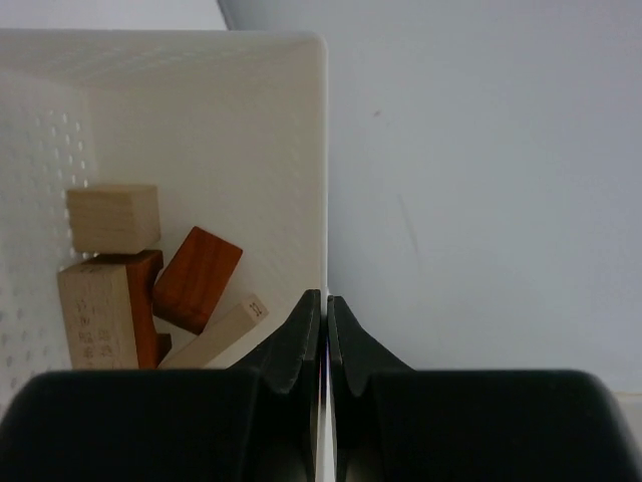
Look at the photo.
Operator: Which is more close to camera, point <591, 248> or point <0, 334>?
Robot: Of point <0, 334> and point <591, 248>, the one nearer the lens is point <0, 334>.
Operator: Can you tell how far point <449, 264> is from the camera (inches)?
Robot: Looking through the camera, point <449, 264> is about 27.0 inches away.
Operator: How far is it from point <591, 248> over to point <449, 264> (inches)?
Robot: In the real scene, point <591, 248> and point <449, 264> are separated by 8.5 inches, point to point.
Operator: Depth difference? point <14, 239> vs. point <579, 442>. In inches, please.
Robot: The extra depth of point <14, 239> over point <579, 442> is 5.6 inches.
Operator: distance camera point <244, 59>
In inches, please.
Robot: Point <244, 59> has a depth from the camera of 7.1 inches.
Operator: How far is point <445, 346> from me, looking through this camera (inches)?
Robot: Relative to the camera, point <445, 346> sits at a depth of 31.3 inches.
Operator: What is the direct line distance between point <0, 334> and point <445, 346> (inches)?
Robot: The real-world distance between point <0, 334> and point <445, 346> is approximately 29.5 inches.
